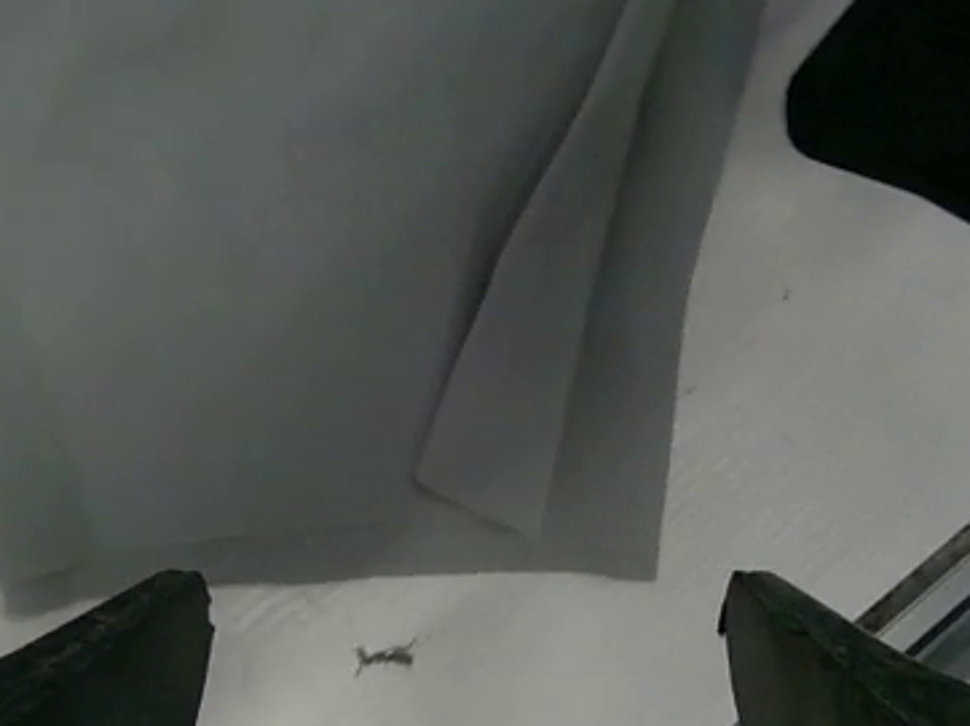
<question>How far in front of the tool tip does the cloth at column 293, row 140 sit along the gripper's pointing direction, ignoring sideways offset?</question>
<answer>Still 8.5 cm.</answer>
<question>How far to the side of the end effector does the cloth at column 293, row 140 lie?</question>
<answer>About 3.2 cm to the left.</answer>
